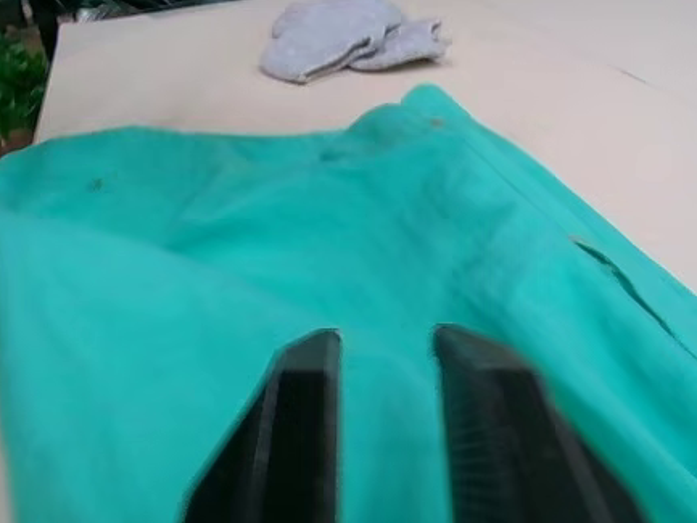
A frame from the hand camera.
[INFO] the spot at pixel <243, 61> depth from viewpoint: 49 centimetres
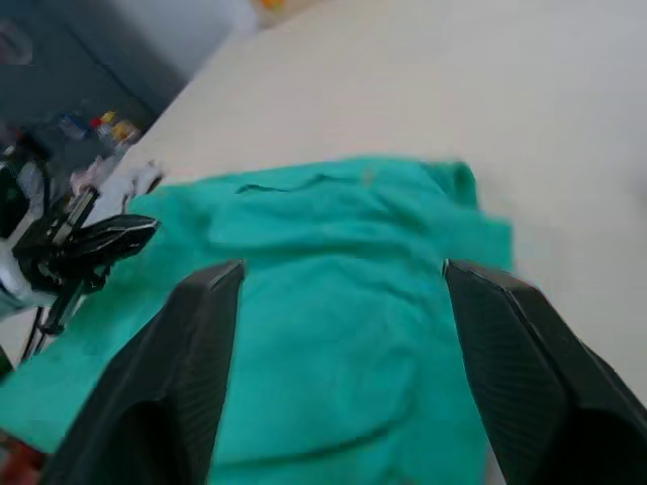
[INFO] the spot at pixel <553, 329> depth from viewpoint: 7 centimetres
